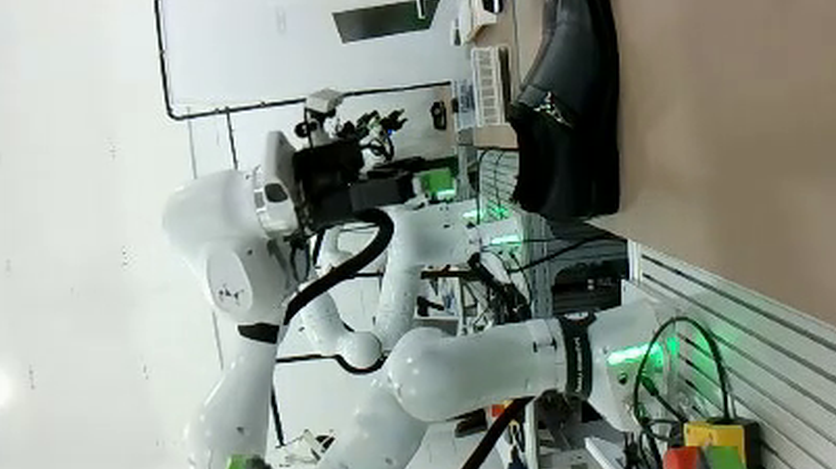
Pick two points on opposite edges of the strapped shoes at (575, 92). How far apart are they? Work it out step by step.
Physical span ≈ 10.5 cm
Opposite edges: (520, 92), (618, 92)
Apparent span = 618 - 520 = 98 px
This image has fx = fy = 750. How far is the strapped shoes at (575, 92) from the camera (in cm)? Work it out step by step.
Depth = focal length × physical span / apparent span = 750 × 10.5 / 98 = 80.4 cm
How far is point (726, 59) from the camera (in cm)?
50.6
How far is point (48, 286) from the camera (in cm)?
470.7
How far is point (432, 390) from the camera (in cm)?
98.9
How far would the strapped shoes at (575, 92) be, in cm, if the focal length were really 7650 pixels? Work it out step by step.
Depth = focal length × physical span / apparent span = 7650 × 10.5 / 98 = 819.6 cm
